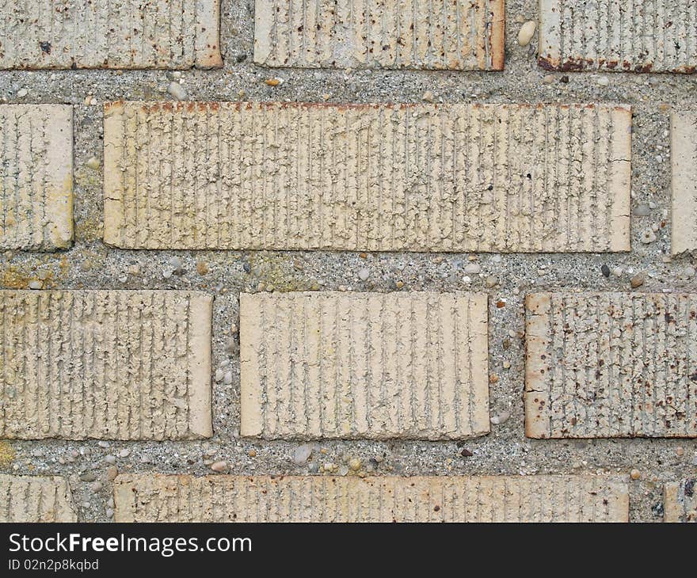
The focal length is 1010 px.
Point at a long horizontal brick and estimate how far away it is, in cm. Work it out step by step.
Position in the image: (369, 177)
Endpoints: (108, 173), (626, 177)
Size in pixels = sqrt((626 - 108)**2 + (177 - 173)**2) = 518 px
True size ~ 20.2 cm
Distance = focal length * true size / size in pixels = 1010 * 20.2 / 518 = 39.4 cm
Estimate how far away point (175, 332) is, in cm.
39.5
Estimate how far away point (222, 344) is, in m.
0.397
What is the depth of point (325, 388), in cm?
39.6
